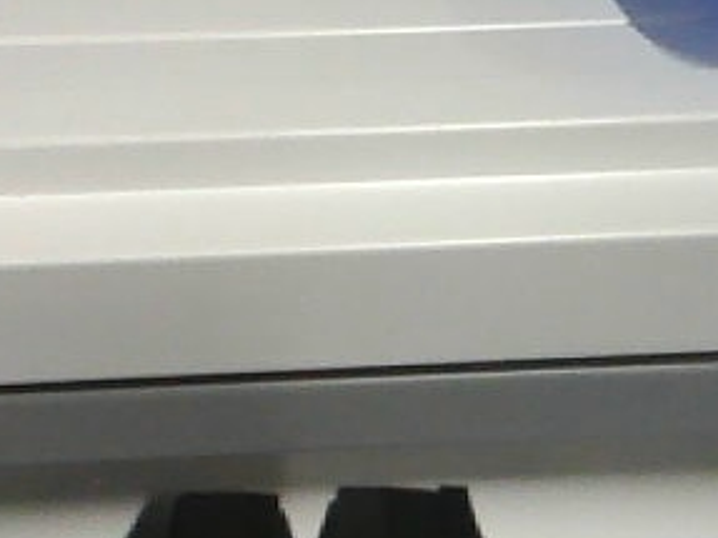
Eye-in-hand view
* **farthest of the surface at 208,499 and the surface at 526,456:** the surface at 526,456
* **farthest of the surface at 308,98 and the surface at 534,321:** the surface at 308,98
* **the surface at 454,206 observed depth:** 199 millimetres
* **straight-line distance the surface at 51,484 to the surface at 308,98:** 85 millimetres
